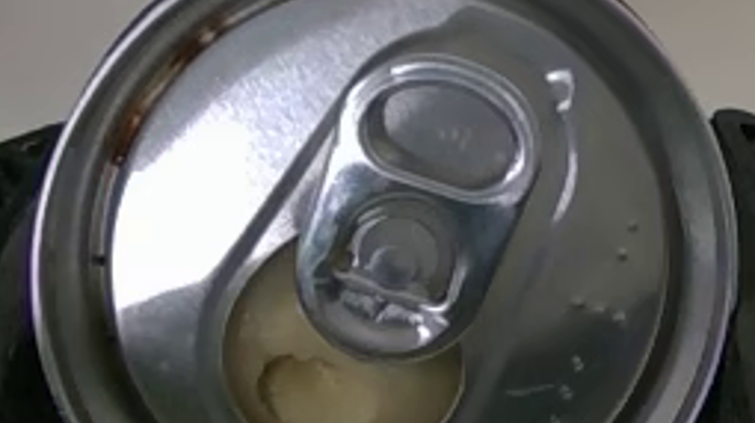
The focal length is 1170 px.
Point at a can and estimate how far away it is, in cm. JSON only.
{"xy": [386, 255], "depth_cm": 8.9}
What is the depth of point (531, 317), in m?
0.09
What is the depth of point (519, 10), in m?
0.09
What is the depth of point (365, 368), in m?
0.09
